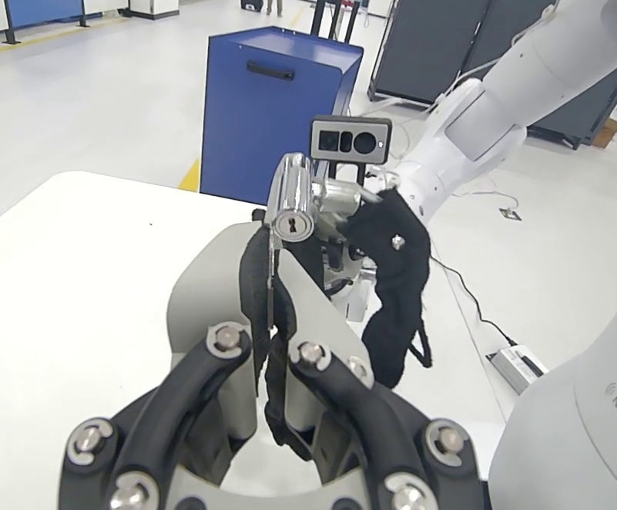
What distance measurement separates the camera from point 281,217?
0.518ft

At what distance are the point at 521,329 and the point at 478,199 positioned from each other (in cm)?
127.9

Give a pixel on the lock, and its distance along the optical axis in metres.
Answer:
[296, 200], 0.160 metres

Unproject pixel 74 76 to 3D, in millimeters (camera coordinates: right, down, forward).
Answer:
(-1985, -1519, 2900)

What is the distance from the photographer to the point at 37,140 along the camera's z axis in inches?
77.46

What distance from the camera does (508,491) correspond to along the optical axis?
1.196 feet

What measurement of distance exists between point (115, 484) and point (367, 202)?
150mm

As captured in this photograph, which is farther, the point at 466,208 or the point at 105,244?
the point at 466,208

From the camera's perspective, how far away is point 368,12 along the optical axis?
5616 mm

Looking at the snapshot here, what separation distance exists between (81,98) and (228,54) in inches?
86.36

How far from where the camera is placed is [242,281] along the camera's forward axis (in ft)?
0.353

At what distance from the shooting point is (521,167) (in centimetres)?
346.8

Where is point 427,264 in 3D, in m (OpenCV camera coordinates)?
(0.058, 0.005, 0.188)

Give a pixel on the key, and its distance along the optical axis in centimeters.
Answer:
(272, 262), 12.6 centimeters

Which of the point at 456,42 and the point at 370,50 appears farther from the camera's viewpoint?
the point at 370,50

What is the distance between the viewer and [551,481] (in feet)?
1.028

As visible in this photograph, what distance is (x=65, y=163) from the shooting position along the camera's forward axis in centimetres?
185.5

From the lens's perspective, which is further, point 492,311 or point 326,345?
point 492,311

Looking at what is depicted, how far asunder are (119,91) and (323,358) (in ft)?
11.164
